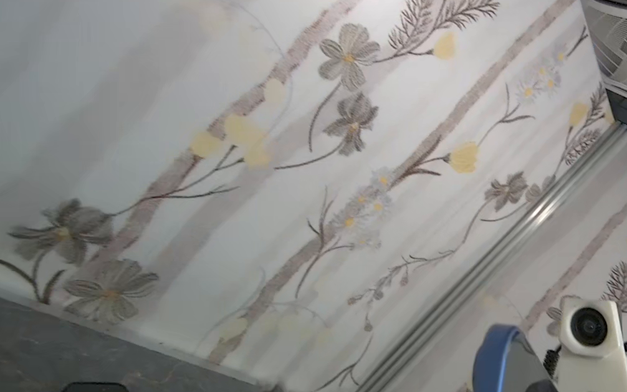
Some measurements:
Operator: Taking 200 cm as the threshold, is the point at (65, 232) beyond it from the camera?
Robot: No.
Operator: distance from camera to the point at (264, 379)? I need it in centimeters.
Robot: Estimated at 91.1 cm.
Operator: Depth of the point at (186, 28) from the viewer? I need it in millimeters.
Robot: Estimated at 583 mm.
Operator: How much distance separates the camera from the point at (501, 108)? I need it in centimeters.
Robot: 79.2 cm, roughly.
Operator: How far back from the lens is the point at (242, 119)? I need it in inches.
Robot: Somewhere near 26.0 in.
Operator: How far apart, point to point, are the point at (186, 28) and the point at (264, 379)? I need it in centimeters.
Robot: My estimate is 63.5 cm.
